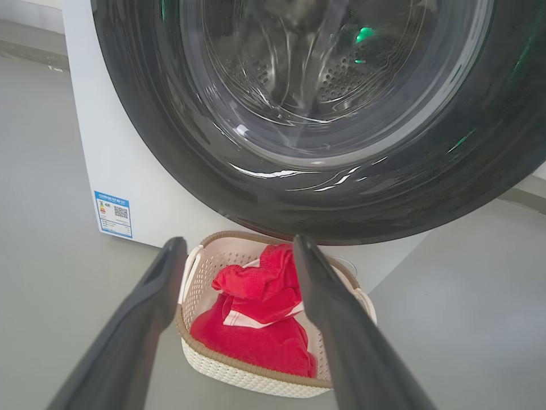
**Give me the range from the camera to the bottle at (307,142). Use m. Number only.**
not in the image

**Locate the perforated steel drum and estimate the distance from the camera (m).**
(347,73), 0.359 meters

